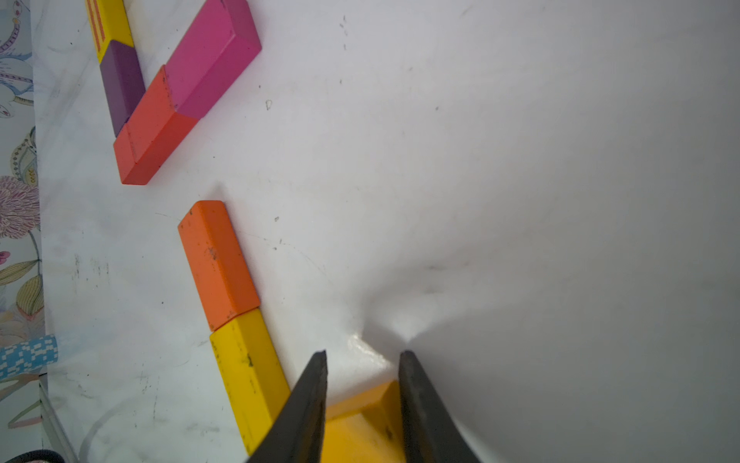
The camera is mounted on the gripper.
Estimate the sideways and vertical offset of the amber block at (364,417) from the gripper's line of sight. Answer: 0.1 centimeters right; 0.7 centimeters down.
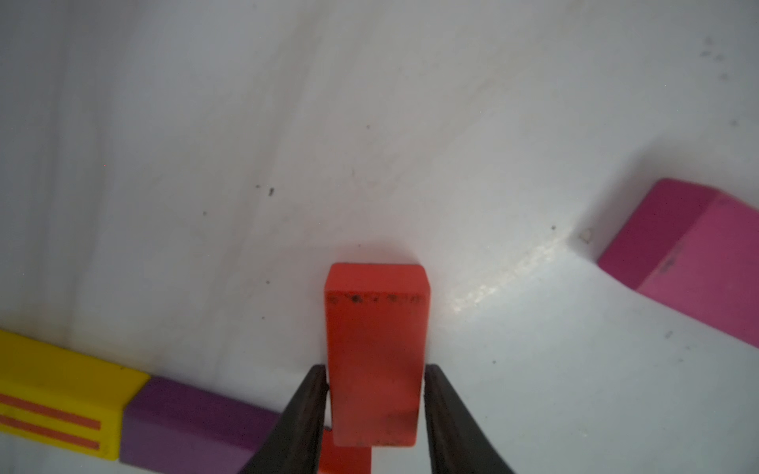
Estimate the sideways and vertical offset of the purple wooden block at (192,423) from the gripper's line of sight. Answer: 6.6 centimeters left; 1.2 centimeters down.
